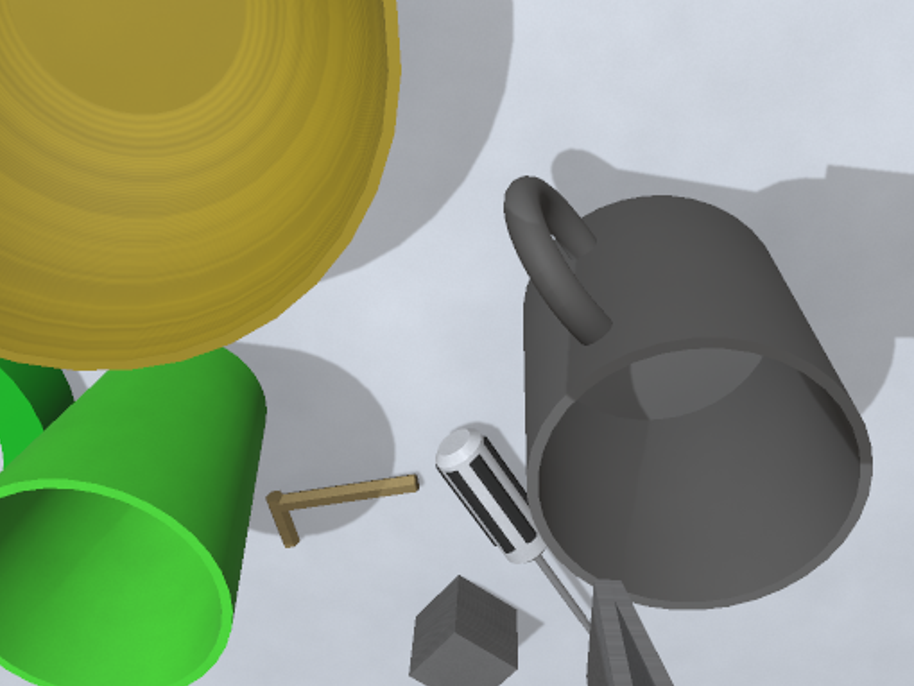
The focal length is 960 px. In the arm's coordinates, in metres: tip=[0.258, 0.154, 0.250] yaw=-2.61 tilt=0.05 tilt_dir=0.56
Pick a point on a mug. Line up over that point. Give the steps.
Mug: at (678, 430)
Spot straight below the gripper: (427, 93)
Gap right in the picture ≈ 0.086 m
Gap up in the picture ≈ -0.113 m
Picture right, in the arm's axes = (cos(yaw), sin(yaw)) = (cos(-2.61), sin(-2.61)) = (-0.862, -0.507)
Picture up, in the arm's axes = (-sin(yaw), cos(yaw)) = (0.507, -0.862)
Move = gap right × picture right + gap up × picture up = 0.086 × (-0.862, -0.507) + (-0.113) × (0.507, -0.862) = (-0.131, 0.054) m
Target = tip + move = (0.258, 0.154) + (-0.131, 0.054) = (0.127, 0.208) m
Length of the move = √((-0.131)² + 0.054²) = 0.142 m
Already lined up (within 0.02 m)? 0.142 ≥ 0.02, so no
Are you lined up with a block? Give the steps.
Block: at (465, 642)
Spot straight below the gripper: (427, 93)
Gap right in the picture ≈ 0.014 m
Gap up in the picture ≈ -0.200 m
Picture right, in the arm's axes = (cos(yaw), sin(yaw)) = (cos(-2.61), sin(-2.61)) = (-0.862, -0.507)
Picture up, in the arm's axes = (-sin(yaw), cos(yaw)) = (0.507, -0.862)
Move = gap right × picture right + gap up × picture up = 0.014 × (-0.862, -0.507) + (-0.200) × (0.507, -0.862) = (-0.113, 0.165) m
Target = tip + move = (0.258, 0.154) + (-0.113, 0.165) = (0.145, 0.319) m
Length of the move = √((-0.113)² + 0.165²) = 0.200 m
Lined up (within 0.02 m)? 0.200 ≥ 0.02, so no
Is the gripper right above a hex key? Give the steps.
Hex key: at (330, 498)
Spot straight below the gripper: (427, 93)
Gap right in the picture ≈ -0.038 m
Gap up in the picture ≈ -0.154 m
Picture right, in the arm's axes = (cos(yaw), sin(yaw)) = (cos(-2.61), sin(-2.61)) = (-0.862, -0.507)
Picture up, in the arm's axes = (-sin(yaw), cos(yaw)) = (0.507, -0.862)
Move = gap right × picture right + gap up × picture up = -0.038 × (-0.862, -0.507) + (-0.154) × (0.507, -0.862) = (-0.045, 0.152) m
Target = tip + move = (0.258, 0.154) + (-0.045, 0.152) = (0.213, 0.306) m
Length of the move = √((-0.045)² + 0.152²) = 0.159 m
Lined up (within 0.02 m)? 0.159 ≥ 0.02, so no
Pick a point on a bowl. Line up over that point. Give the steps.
Bowl: at (124, 88)
Spot straight below the gripper: (427, 93)
Gap right in the picture ≈ -0.093 m
Gap up in the picture ≈ 0.001 m
Picture right, in the arm's axes = (cos(yaw), sin(yaw)) = (cos(-2.61), sin(-2.61)) = (-0.862, -0.507)
Picture up, in the arm's axes = (-sin(yaw), cos(yaw)) = (0.507, -0.862)
Move = gap right × picture right + gap up × picture up = -0.093 × (-0.862, -0.507) + 0.001 × (0.507, -0.862) = (0.081, 0.046) m
Target = tip + move = (0.258, 0.154) + (0.081, 0.046) = (0.339, 0.200) m
Length of the move = √(0.081² + 0.046²) = 0.093 m
Already lined up (within 0.02 m)? 0.093 ≥ 0.02, so no
